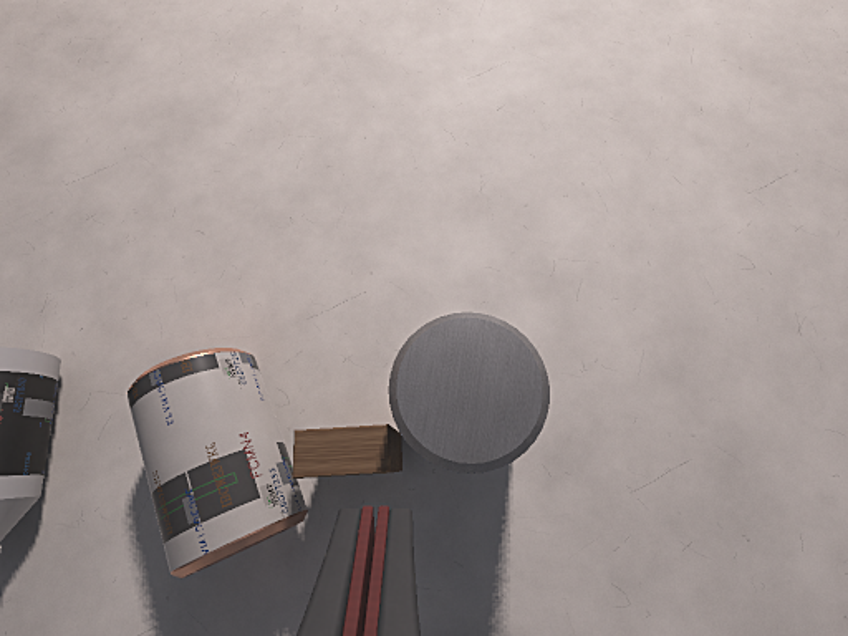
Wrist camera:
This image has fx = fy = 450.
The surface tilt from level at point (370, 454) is 0°.
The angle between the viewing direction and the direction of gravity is 18°.
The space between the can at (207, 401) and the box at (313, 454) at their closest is 1.1 cm.
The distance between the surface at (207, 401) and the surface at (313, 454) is 6.9 cm.
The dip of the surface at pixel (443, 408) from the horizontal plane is 0°.
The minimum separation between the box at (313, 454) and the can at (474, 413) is 0.5 cm.
